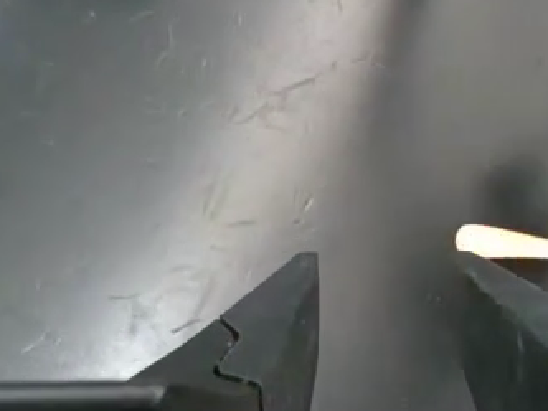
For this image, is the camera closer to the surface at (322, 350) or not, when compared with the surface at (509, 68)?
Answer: Yep.
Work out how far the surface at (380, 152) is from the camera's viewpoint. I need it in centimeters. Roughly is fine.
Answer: 32
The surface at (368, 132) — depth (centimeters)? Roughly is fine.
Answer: 33
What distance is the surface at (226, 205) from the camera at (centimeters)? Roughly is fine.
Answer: 30
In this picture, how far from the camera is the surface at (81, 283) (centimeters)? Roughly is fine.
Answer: 27
